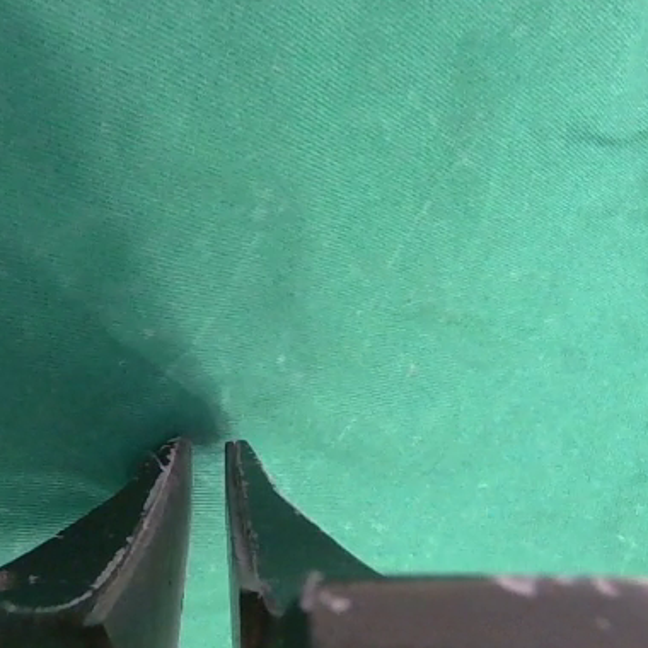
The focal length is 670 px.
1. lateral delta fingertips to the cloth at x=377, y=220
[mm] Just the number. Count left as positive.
-36
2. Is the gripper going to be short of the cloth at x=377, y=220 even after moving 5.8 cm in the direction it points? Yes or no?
no
